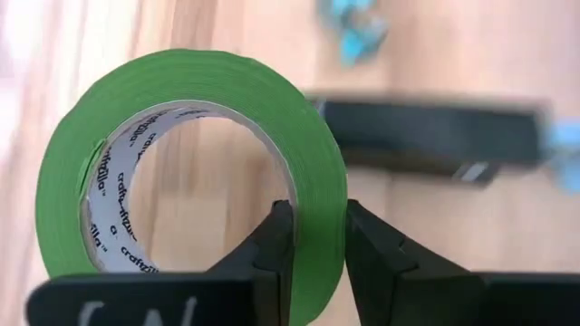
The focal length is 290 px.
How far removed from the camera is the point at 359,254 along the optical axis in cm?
8.4

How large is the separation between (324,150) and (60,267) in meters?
0.111

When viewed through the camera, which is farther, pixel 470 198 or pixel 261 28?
pixel 261 28

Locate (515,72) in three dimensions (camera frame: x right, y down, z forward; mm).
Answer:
(142, -59, 185)

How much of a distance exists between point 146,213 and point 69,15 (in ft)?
0.486

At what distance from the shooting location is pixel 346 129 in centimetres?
13.8

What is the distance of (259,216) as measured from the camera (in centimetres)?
17.5

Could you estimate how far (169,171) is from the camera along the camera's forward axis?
0.180 metres

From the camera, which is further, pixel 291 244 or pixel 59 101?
pixel 59 101

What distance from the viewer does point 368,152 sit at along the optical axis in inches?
5.31

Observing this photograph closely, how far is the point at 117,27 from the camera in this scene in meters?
0.197

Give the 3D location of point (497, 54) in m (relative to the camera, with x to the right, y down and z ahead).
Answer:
(0.132, -0.072, 0.187)

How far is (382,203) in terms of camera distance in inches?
6.85

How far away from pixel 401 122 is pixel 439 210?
71mm

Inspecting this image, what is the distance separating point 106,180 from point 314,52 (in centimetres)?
13.9

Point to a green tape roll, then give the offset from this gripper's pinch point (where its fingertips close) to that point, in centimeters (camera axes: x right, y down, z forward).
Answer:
[196, 172], offset (-6.9, -1.5, 7.0)

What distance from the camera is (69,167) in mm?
108

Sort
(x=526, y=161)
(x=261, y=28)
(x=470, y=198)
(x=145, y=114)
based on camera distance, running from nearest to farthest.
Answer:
1. (x=145, y=114)
2. (x=526, y=161)
3. (x=470, y=198)
4. (x=261, y=28)
